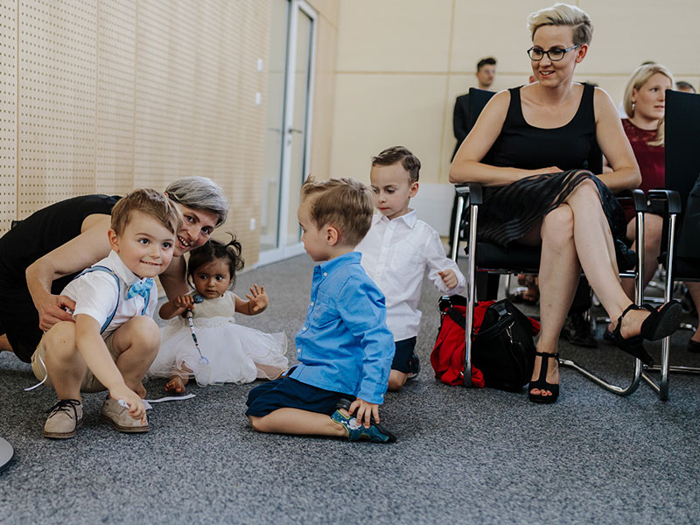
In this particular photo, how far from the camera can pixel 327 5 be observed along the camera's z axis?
20.3 feet

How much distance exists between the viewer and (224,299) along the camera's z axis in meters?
2.17

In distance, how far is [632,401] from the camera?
6.79 feet

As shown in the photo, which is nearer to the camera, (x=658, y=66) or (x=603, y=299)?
(x=603, y=299)

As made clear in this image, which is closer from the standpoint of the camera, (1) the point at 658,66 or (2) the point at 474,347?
(2) the point at 474,347

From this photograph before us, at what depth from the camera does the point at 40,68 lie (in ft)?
8.05

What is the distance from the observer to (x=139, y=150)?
324cm

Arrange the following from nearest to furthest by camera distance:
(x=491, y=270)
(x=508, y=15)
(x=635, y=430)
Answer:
(x=635, y=430)
(x=491, y=270)
(x=508, y=15)

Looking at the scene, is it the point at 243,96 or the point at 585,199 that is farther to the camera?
the point at 243,96

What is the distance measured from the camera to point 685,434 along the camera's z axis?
1778 mm

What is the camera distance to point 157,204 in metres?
1.54

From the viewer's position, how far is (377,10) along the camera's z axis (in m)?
6.55

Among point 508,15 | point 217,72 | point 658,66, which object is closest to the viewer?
point 658,66

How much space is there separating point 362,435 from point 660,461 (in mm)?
692

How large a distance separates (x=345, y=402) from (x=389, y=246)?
61cm

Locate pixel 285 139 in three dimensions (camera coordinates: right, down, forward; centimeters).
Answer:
(-53, -101, 555)

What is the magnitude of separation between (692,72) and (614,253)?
4.92m

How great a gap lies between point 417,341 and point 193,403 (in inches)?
48.2

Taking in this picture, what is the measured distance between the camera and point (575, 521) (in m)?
1.25

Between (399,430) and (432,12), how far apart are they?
554 centimetres

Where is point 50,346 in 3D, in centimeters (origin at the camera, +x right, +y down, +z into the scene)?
(-68, 19, 151)

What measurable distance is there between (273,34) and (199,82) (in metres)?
1.53

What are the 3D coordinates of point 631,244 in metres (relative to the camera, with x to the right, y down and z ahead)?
(1.18, -0.08, 2.85)
